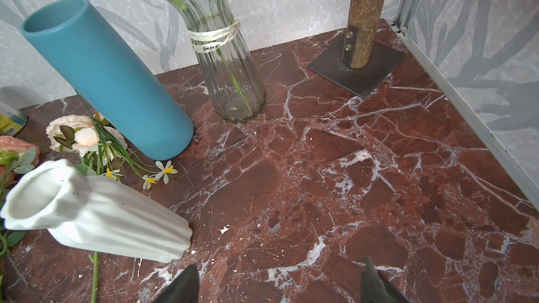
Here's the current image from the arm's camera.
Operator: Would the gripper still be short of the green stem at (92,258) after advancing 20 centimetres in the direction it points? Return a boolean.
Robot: False
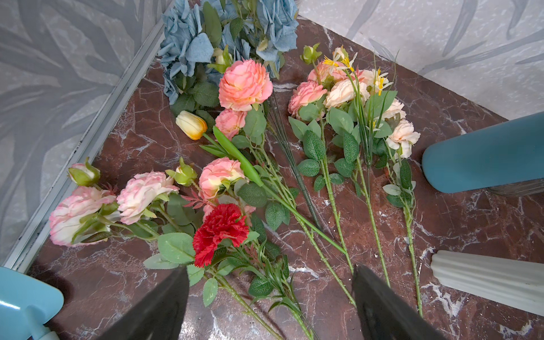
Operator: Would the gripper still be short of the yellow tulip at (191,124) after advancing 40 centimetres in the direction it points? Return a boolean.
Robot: False
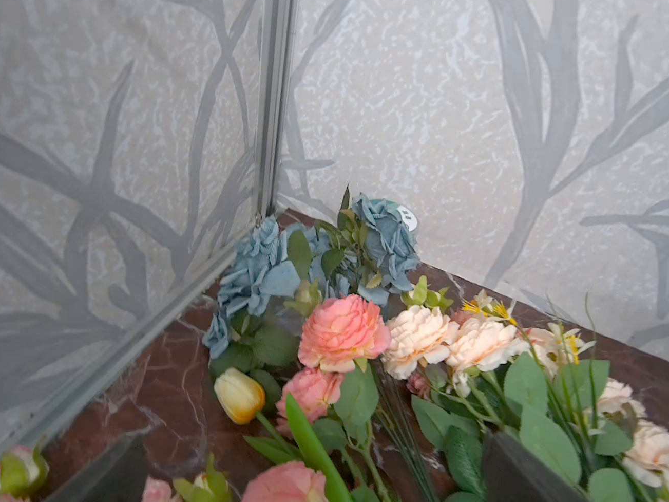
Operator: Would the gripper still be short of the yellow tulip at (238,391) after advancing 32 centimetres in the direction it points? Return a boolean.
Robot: False
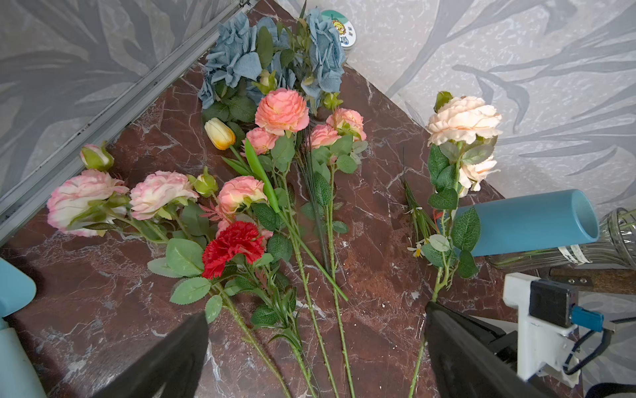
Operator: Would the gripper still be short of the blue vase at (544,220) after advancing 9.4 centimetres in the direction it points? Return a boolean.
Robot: True
